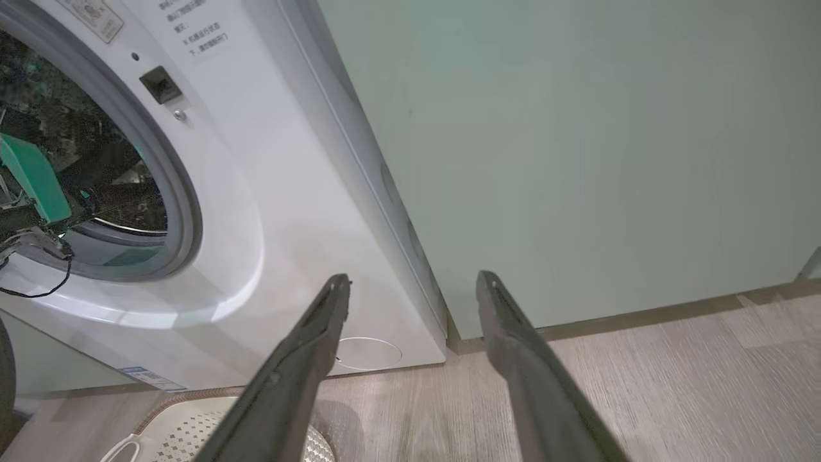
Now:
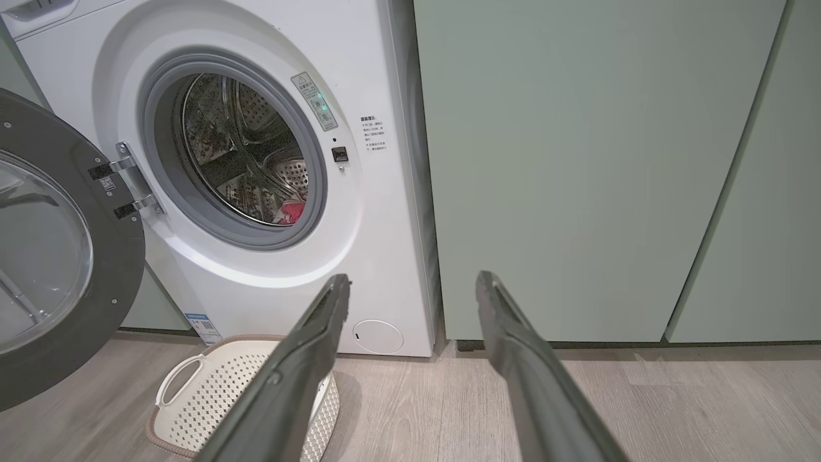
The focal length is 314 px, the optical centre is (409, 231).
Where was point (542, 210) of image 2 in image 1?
[605, 99]
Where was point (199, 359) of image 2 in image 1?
[132, 441]
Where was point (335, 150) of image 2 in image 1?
[148, 79]
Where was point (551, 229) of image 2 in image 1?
[625, 137]
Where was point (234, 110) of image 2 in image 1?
hidden
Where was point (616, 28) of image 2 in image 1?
out of view
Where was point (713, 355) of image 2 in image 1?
out of view
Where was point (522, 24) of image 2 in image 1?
out of view
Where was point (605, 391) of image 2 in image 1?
[711, 366]
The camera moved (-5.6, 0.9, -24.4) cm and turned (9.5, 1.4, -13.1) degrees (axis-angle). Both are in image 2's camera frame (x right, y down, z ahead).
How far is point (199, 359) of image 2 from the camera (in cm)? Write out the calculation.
Match in image 1: (132, 441)
Lens distortion: too large to triangulate
Depth: about 60.7 cm
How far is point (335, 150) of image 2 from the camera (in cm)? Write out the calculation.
Match in image 1: (148, 79)
Lens distortion: too large to triangulate
Depth: about 47.9 cm
